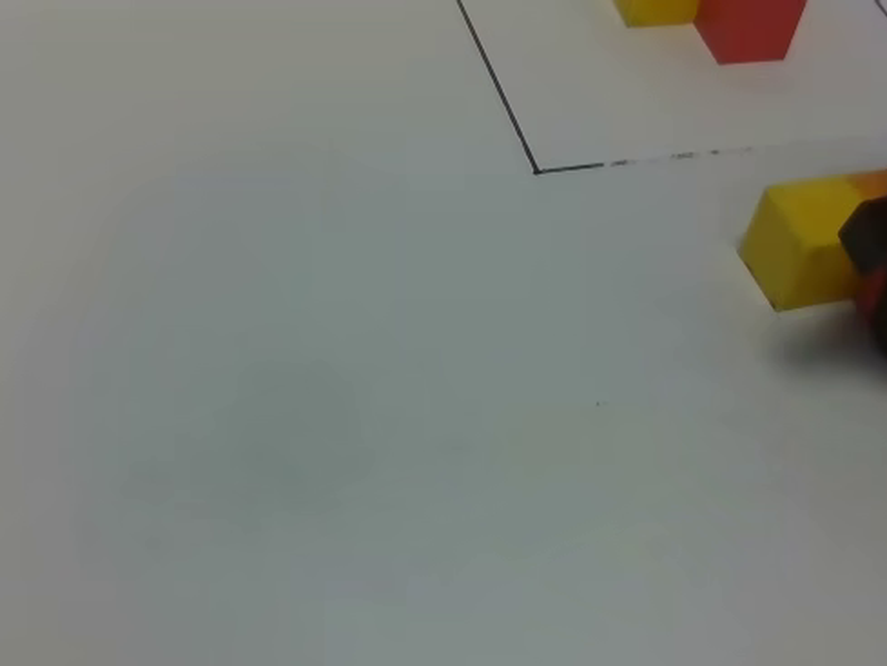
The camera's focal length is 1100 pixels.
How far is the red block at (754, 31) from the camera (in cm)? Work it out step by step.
Real size ≈ 4.8 cm
Opposite edges: (701, 31), (795, 31)
Size in pixels = 795 - 701 = 94 px
Depth = focal length * real size / size in pixels = 1100 * 4.8 / 94 = 56.2 cm
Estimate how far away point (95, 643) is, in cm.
38.0
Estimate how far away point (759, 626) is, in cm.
39.3
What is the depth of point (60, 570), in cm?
39.6
